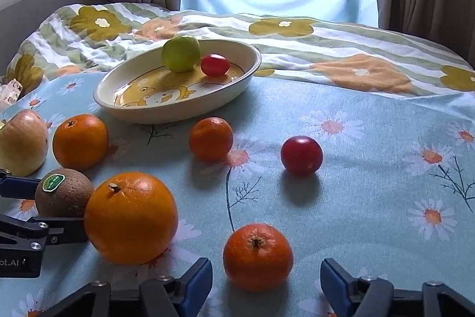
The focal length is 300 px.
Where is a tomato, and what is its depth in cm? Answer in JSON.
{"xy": [301, 153], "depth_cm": 21.5}
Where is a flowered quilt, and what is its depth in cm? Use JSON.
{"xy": [80, 37], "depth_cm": 100.9}
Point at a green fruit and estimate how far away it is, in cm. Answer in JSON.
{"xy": [180, 52], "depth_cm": 33.4}
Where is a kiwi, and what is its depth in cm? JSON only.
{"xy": [63, 194], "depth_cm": 17.9}
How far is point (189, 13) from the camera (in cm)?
121.2
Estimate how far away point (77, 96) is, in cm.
37.1
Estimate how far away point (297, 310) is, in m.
0.15
